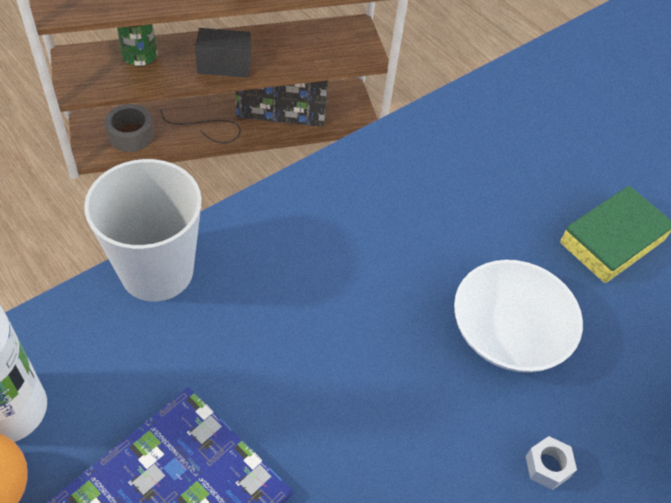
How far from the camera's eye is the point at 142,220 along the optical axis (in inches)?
27.78

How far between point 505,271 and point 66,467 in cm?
39.9

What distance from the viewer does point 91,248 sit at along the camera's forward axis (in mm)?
1673

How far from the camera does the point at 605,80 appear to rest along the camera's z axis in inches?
35.66

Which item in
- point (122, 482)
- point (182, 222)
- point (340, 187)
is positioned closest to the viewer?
point (122, 482)

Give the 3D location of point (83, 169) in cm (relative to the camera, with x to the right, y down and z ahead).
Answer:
(-55.6, -18.0, 177.5)

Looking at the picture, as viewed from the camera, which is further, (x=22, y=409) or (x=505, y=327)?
(x=505, y=327)

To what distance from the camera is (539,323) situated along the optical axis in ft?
2.32

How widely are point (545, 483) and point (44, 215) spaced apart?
1368mm

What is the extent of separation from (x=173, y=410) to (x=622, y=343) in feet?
1.28

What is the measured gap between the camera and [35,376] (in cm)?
60.8

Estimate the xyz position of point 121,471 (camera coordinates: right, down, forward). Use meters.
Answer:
(-0.159, 0.164, 0.598)

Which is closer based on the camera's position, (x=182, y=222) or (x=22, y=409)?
(x=22, y=409)

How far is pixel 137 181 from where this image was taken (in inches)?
26.51

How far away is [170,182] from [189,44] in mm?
1158

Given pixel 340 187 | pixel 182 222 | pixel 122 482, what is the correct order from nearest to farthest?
pixel 122 482
pixel 182 222
pixel 340 187

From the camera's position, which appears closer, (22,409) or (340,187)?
(22,409)

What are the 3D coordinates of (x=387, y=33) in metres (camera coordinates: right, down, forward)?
(0.139, -0.578, 2.136)

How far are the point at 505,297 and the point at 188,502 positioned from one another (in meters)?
0.32

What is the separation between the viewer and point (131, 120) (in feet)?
6.09

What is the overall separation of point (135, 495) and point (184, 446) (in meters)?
0.05

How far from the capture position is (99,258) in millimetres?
1660

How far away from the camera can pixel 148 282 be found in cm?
66.5
